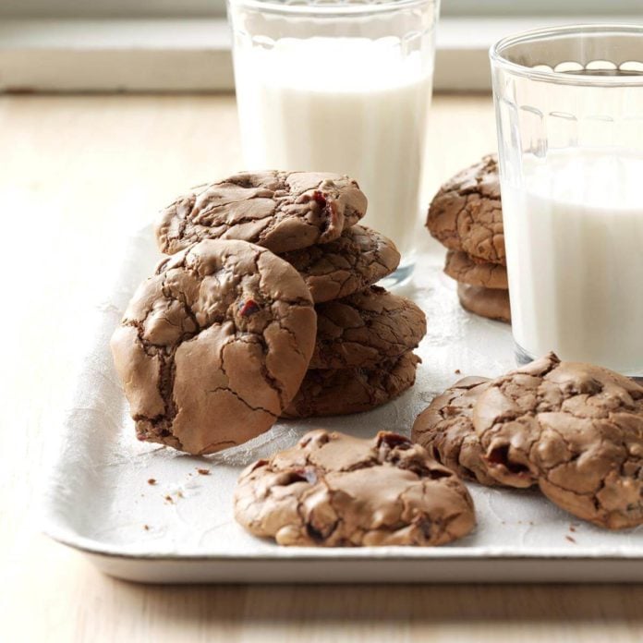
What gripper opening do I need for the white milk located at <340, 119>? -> 6.4 centimeters
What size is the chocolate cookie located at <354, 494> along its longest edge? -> 7.0 centimeters
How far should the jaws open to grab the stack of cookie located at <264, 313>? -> 10.0 centimeters
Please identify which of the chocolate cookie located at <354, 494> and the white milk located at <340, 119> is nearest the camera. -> the chocolate cookie
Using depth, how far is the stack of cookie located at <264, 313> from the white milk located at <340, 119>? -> 16.1 centimeters
